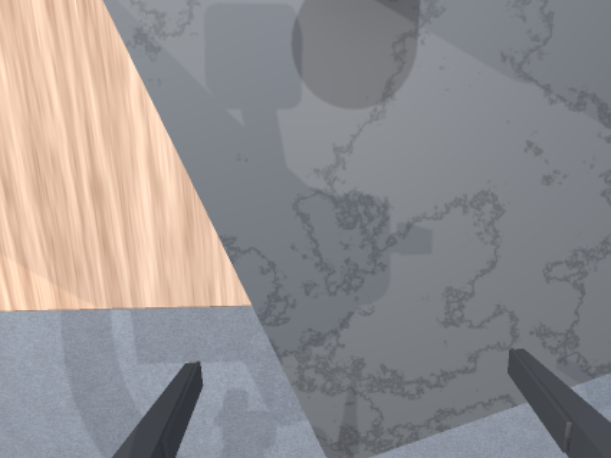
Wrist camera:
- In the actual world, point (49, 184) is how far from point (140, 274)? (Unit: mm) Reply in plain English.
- The distance from point (49, 184) to point (140, 274) is 93 mm.
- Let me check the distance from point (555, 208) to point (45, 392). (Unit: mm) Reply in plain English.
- The distance from point (555, 208) to point (45, 392) is 1468 mm.
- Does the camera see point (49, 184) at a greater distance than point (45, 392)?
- no
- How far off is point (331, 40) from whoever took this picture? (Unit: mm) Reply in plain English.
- Along the camera's viewing axis, point (331, 40) is 305 mm out.
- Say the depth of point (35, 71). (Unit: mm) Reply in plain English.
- The distance between the lens and point (35, 71) is 318 mm.
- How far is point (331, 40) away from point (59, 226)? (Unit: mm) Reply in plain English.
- The 3D distance between point (331, 40) and point (59, 226) comes to 244 mm.
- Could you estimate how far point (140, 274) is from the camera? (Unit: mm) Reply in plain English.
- The distance between the lens and point (140, 274) is 358 mm.
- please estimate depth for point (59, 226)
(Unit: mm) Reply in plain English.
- The range from the camera to point (59, 226) is 349 mm.
